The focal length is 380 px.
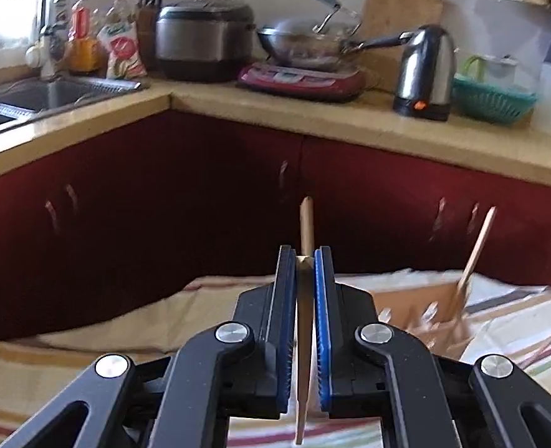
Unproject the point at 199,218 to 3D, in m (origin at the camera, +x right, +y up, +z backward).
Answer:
(-0.208, 0.012, -1.035)

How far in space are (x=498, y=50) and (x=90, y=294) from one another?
4.554 ft

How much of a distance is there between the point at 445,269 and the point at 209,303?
0.56 meters

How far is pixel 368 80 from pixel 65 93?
93.2 cm

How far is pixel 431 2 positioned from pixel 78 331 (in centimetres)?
128.8

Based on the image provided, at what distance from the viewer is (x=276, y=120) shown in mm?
820

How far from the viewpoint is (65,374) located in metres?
0.39

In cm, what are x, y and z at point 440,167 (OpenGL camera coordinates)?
(34.1, 11.0, -73.6)

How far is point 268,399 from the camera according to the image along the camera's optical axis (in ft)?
0.22

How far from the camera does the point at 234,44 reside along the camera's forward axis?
1.00 m

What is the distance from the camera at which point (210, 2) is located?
3.155ft

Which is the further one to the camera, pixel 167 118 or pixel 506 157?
pixel 167 118

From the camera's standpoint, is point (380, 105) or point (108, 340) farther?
point (380, 105)

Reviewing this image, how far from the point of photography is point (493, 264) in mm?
796

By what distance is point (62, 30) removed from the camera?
94.6cm

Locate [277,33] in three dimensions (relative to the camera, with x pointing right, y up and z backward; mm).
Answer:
(0, 493, -914)

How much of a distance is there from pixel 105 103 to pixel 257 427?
28.08 inches

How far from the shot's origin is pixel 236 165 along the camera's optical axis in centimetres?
91.9

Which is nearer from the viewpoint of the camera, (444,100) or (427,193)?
(427,193)

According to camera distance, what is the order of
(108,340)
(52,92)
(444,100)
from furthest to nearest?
(52,92) > (444,100) > (108,340)

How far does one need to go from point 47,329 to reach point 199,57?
78.1cm

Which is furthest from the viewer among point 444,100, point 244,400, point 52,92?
point 52,92

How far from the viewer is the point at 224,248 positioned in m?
1.05
